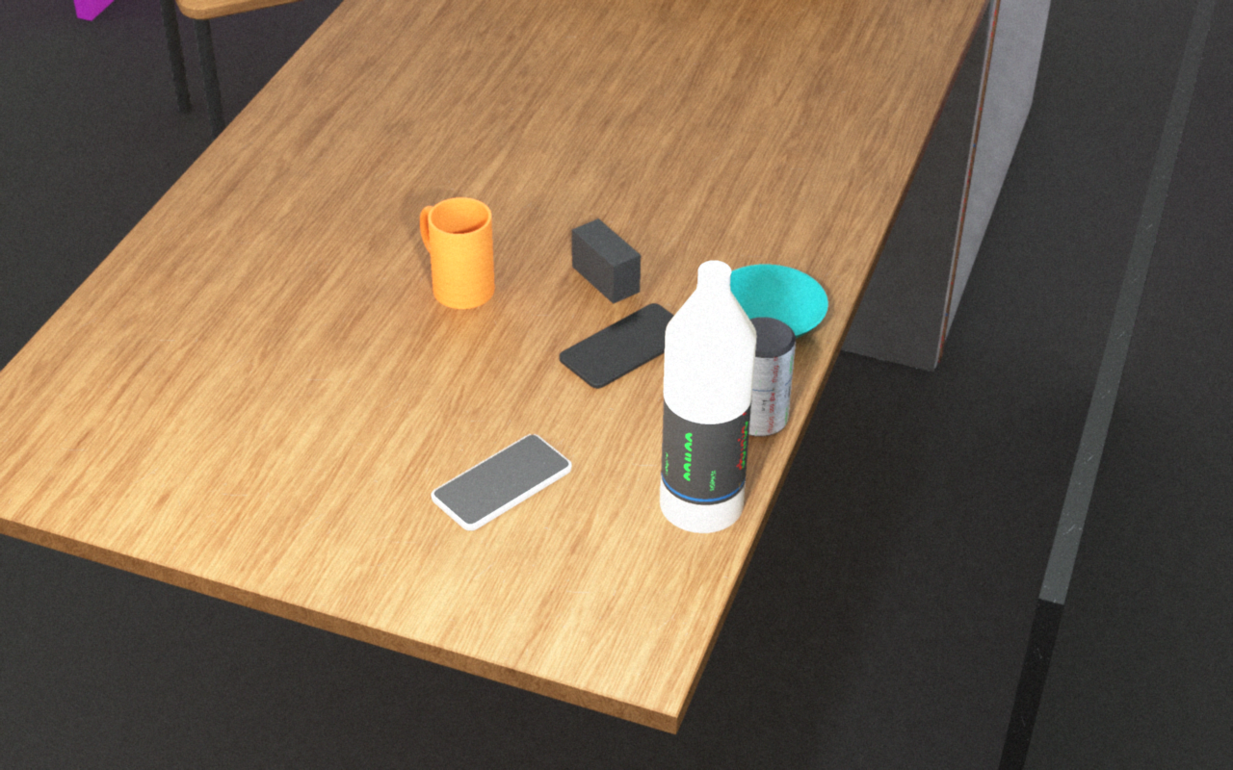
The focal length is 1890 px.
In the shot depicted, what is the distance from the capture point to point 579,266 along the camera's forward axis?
226.9cm

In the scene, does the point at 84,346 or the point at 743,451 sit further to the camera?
the point at 84,346

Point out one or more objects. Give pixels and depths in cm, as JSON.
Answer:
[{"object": "bowl", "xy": [779, 295], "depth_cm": 223.8}, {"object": "can", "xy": [772, 375], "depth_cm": 200.4}]

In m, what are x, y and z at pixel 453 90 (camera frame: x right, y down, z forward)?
(-0.222, -0.400, 2.572)

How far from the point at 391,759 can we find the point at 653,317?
856 millimetres

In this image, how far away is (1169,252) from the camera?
357.4cm

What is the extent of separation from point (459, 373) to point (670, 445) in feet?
1.119

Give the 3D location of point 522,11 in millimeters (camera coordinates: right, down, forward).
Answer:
(-136, -540, 2729)

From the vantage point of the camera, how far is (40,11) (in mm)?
4187

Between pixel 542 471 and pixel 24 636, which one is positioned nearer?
pixel 542 471

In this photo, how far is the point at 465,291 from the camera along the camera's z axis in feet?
7.245

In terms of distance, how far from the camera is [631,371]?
2.143 meters

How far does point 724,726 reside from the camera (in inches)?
107.56

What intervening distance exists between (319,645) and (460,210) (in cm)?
90.1

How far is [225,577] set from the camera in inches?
75.06

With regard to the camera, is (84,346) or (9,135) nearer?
(84,346)

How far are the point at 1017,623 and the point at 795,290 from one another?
89.9 cm

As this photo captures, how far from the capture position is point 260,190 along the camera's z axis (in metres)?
2.398
